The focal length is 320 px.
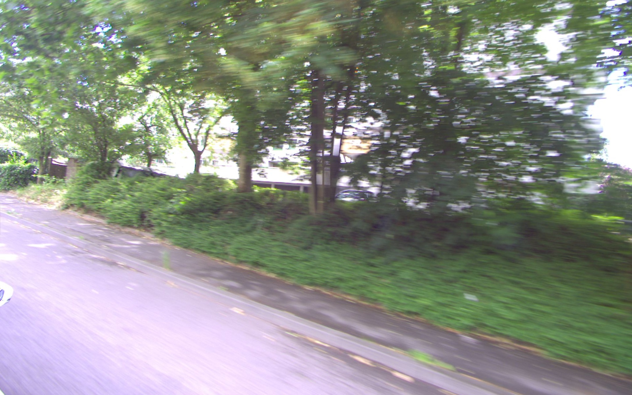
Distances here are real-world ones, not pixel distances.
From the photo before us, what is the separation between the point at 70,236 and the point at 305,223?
212 inches

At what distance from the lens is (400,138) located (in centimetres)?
795

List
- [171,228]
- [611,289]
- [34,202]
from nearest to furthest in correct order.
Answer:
[611,289] → [171,228] → [34,202]

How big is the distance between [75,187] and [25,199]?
4.92 m

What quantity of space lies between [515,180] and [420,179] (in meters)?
3.06

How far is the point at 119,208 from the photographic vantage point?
9826mm

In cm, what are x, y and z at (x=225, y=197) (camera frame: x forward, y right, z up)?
(979, -276, 27)

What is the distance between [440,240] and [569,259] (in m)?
2.37

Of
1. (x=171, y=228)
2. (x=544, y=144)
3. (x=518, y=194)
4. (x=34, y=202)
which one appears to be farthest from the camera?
(x=34, y=202)

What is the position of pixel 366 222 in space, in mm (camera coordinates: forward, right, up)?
(8185, 1245, -387)

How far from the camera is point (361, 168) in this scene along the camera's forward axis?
751cm

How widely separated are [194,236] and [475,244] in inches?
251

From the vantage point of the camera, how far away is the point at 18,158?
17968mm

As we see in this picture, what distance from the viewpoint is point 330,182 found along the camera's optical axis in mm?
8173

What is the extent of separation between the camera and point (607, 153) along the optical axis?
539cm

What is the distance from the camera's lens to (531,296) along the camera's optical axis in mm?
4886

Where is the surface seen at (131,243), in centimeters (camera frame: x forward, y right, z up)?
(760, -436, -84)

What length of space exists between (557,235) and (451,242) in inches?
84.4

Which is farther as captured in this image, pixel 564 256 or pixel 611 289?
pixel 564 256

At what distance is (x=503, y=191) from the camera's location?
800 cm

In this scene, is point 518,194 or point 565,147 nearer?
point 565,147

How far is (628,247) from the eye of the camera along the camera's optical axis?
5431 mm

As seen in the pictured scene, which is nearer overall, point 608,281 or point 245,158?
point 608,281
